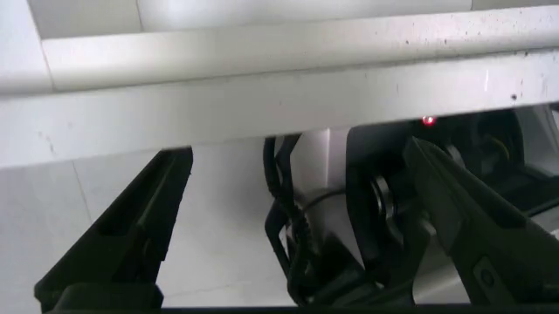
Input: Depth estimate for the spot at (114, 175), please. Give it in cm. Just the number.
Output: 61.2
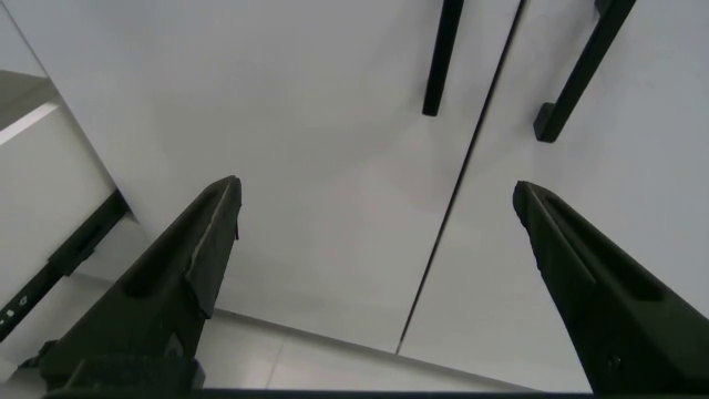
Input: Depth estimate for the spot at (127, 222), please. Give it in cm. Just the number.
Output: 52.9
